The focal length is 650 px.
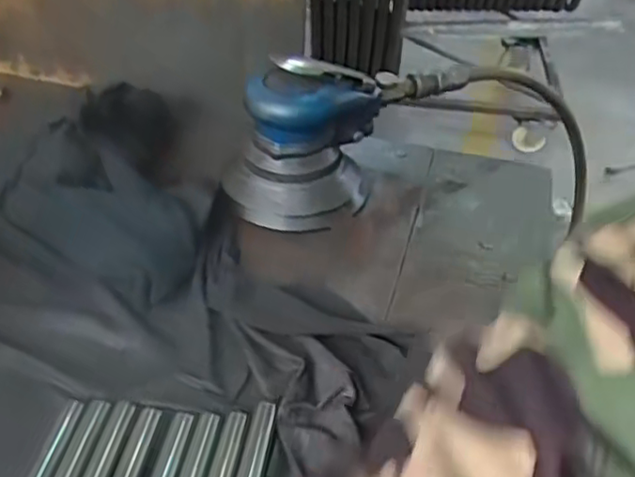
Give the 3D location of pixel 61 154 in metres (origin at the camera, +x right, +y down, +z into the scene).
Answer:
(-0.174, -0.057, 0.438)

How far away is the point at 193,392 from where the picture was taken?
37.2cm

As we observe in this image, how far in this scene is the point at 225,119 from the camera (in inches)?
22.80

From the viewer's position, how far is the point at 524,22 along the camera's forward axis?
1.746 metres

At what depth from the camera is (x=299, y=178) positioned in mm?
481

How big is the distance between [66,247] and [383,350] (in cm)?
22.3

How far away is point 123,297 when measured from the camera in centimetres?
42.2

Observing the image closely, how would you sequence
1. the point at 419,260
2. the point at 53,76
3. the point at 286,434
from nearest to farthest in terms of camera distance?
1. the point at 286,434
2. the point at 419,260
3. the point at 53,76

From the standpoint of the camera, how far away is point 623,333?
0.777 ft

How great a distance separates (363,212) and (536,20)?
139.9 cm

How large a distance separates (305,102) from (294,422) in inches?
8.71

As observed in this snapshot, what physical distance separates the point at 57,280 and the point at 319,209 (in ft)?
0.628

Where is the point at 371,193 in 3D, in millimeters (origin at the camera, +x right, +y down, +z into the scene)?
(44, -37, 530)

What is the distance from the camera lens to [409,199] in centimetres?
53.2

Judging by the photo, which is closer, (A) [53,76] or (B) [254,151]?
(B) [254,151]

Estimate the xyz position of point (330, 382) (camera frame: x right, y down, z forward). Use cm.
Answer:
(0.7, 8.4, 37.5)

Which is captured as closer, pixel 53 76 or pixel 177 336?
pixel 177 336

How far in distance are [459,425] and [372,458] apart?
3.9 cm

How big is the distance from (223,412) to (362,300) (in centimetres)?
12.9

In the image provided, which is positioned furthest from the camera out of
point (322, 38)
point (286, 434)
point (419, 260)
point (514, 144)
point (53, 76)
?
point (514, 144)

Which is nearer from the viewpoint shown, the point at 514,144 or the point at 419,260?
the point at 419,260

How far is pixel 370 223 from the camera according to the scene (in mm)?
497

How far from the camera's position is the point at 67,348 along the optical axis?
0.393 metres
